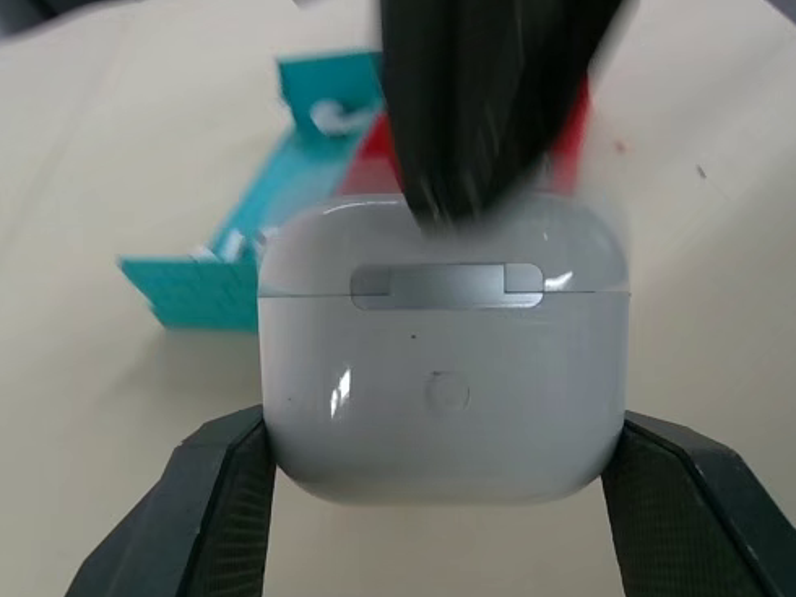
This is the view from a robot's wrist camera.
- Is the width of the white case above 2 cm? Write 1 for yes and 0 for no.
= 1
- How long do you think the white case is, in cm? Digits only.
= 5.2
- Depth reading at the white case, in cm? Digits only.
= 8.6
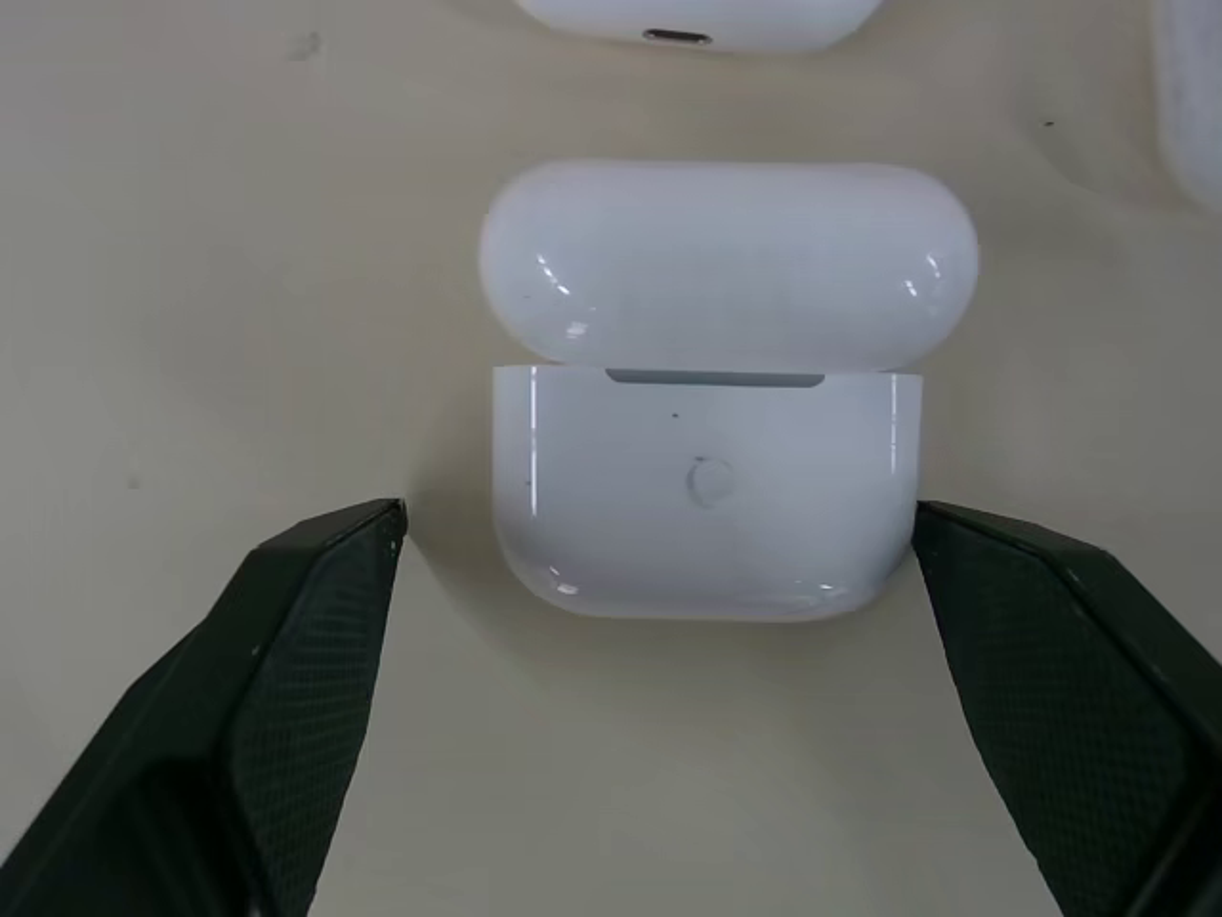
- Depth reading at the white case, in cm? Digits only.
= 8.5
